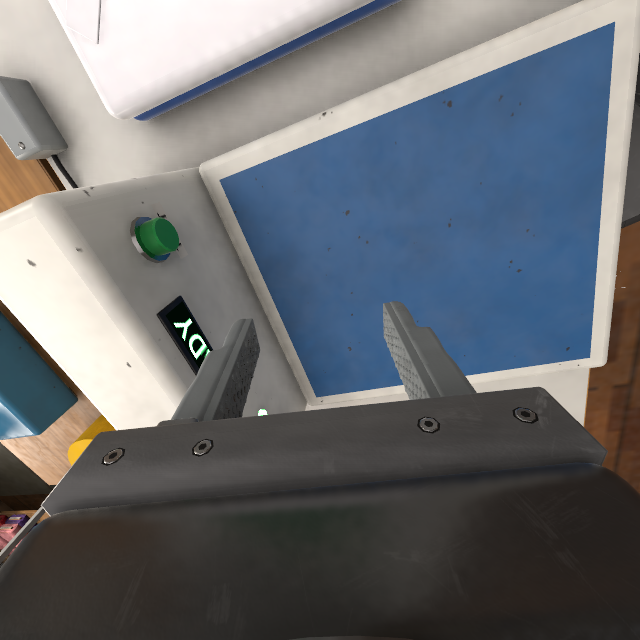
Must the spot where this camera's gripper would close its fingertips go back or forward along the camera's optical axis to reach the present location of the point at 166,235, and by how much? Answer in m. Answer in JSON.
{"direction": "forward", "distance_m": 0.067}

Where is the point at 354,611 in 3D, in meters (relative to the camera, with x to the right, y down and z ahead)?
(0.005, 0.038, 0.041)

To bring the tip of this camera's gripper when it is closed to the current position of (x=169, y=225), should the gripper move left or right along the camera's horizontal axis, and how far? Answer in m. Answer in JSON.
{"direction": "left", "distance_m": 0.114}

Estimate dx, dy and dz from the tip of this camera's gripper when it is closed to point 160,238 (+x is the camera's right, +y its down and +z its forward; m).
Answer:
(-0.115, -0.063, 0.061)

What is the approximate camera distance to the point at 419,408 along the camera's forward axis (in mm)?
73

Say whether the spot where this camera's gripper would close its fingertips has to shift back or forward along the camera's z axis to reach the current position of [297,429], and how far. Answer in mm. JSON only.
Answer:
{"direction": "back", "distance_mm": 92}

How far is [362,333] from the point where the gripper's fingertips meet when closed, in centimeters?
22.2

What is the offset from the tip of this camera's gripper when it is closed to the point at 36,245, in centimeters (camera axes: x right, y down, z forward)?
(-16.7, -4.8, 2.0)

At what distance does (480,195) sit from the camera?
285mm

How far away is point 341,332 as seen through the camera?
1.258 ft

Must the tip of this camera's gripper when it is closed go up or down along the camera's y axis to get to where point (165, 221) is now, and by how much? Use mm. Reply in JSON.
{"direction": "up", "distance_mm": 77}

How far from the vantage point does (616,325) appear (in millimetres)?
1253

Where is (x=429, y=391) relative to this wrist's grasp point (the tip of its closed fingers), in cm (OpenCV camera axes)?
(3.4, 1.8, -6.7)

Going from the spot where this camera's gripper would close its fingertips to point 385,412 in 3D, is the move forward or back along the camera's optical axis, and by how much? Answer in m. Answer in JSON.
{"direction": "back", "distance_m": 0.091}

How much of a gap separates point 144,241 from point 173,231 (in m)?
0.02

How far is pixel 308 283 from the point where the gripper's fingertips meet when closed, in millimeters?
198

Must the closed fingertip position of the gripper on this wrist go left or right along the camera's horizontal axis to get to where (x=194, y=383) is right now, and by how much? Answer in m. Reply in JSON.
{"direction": "left", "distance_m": 0.046}

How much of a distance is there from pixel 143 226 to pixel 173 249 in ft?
0.08

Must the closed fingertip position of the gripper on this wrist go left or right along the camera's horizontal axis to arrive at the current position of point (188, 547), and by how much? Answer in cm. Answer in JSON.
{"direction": "left", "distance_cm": 2.1}

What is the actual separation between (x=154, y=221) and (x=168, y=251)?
0.02 m
